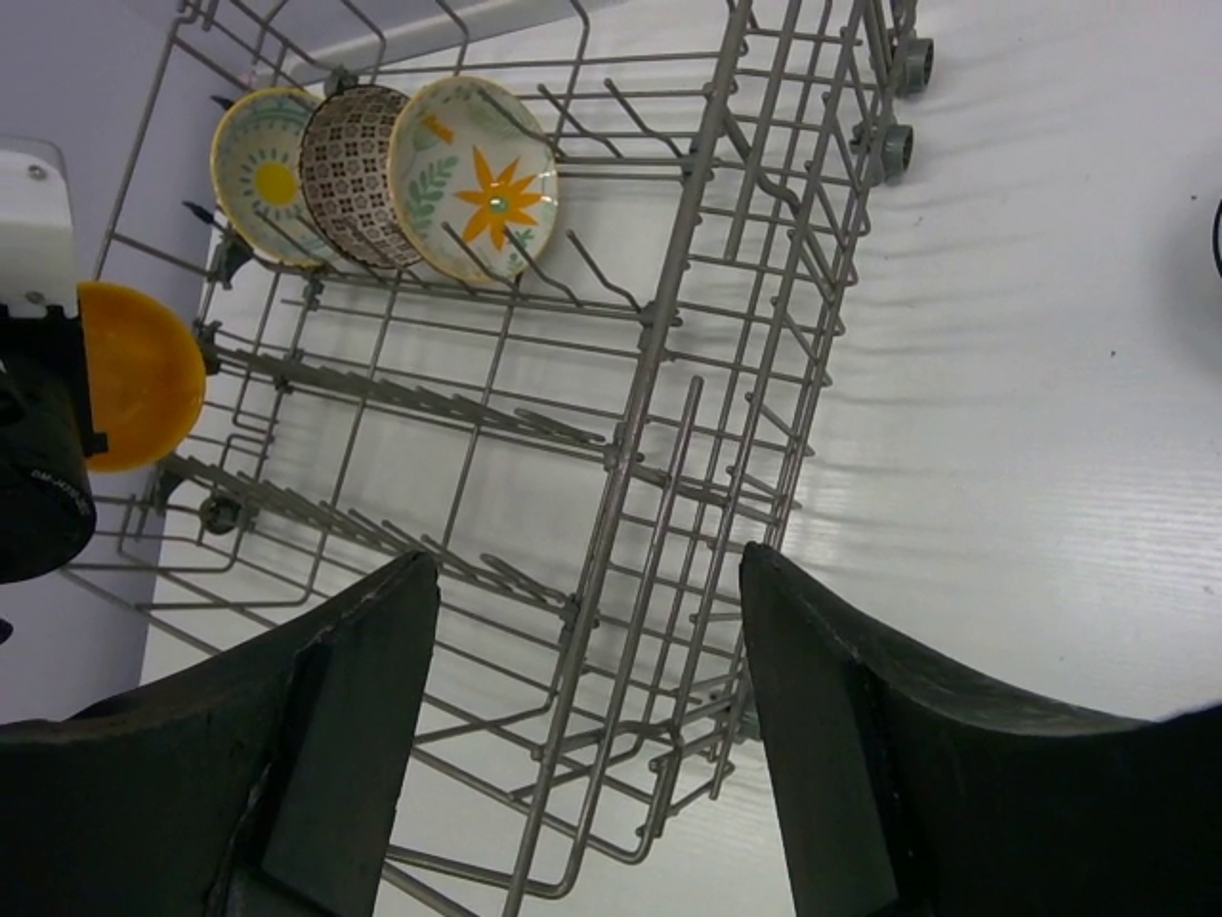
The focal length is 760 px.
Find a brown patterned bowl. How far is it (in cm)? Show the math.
Position in the image: (346, 142)
Edge pixels: (349, 88), (362, 263)
Apparent size = √((362 − 349)² + (263 − 88)²) = 175 px
True size ≈ 10.7 cm
Depth = focal length × true size / apparent size = 760 × 10.7 / 175 = 46.5 cm
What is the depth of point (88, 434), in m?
0.360
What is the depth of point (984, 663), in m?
0.386
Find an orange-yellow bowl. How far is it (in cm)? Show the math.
Position in the image: (142, 352)
Edge pixels: (138, 290), (148, 464)
Apparent size = √((148 − 138)² + (464 − 290)²) = 174 px
True size ≈ 10.6 cm
Depth = focal length × true size / apparent size = 760 × 10.6 / 174 = 46.3 cm
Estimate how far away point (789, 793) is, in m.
0.110
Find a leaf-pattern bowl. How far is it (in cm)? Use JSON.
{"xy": [472, 163], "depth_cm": 49.9}
